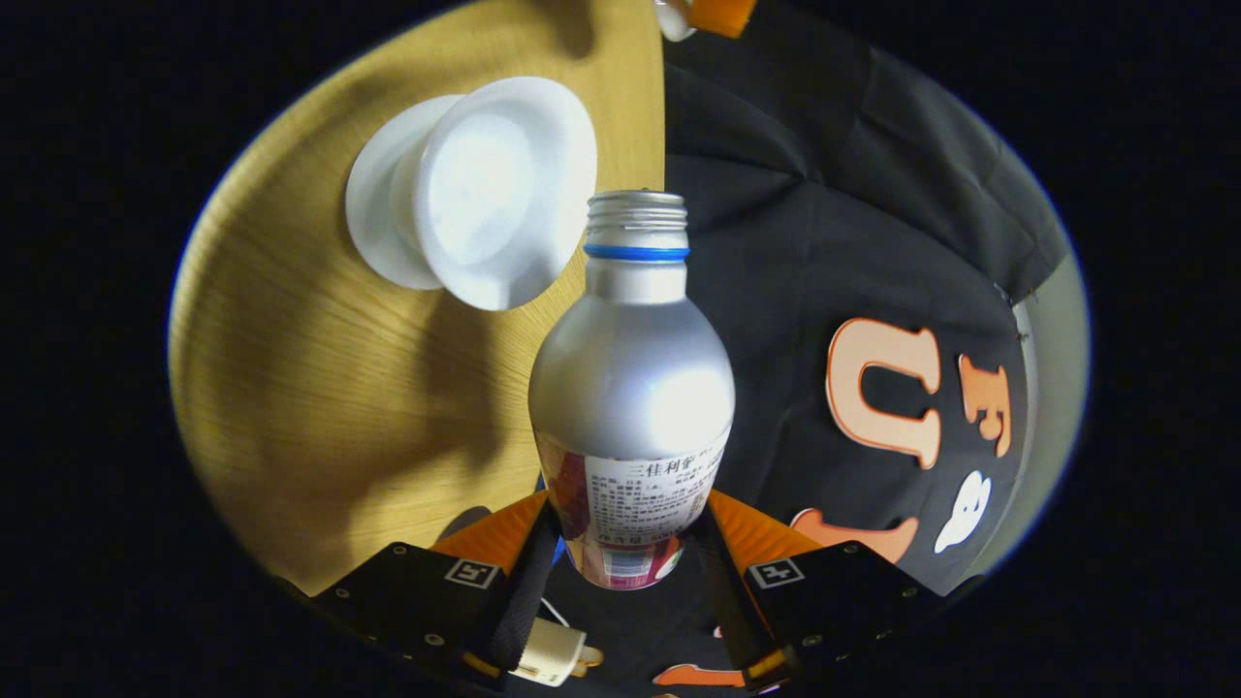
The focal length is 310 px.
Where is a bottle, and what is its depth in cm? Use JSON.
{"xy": [631, 376], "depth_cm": 7.3}
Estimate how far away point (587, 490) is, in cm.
8.4
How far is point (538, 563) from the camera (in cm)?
8.7
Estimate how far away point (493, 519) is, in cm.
10.4
